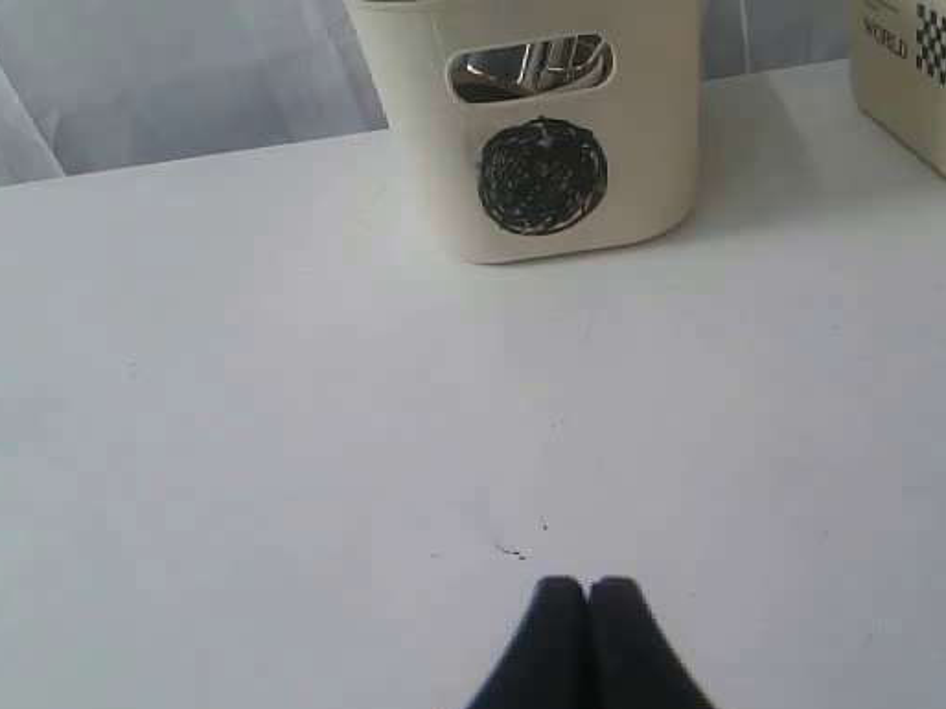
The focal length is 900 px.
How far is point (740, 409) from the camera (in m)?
0.380
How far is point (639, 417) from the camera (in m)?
0.386
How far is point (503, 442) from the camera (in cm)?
38.3
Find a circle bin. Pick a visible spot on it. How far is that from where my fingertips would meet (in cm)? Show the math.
Where the fingertips would meet: at (587, 642), depth: about 12.0 cm
Circle bin: at (615, 111), depth: about 44.0 cm
Forward = object depth - fingertip depth = 44.0 - 12.0 = 32.0 cm
Right of the fingertips: about 1.8 cm
Down from the fingertips: about -17.2 cm
Total distance = sqrt(forward^2 + right^2 + down^2) = sqrt(32.0^2 + 1.8^2 + (-17.2)^2) = 36.4 cm
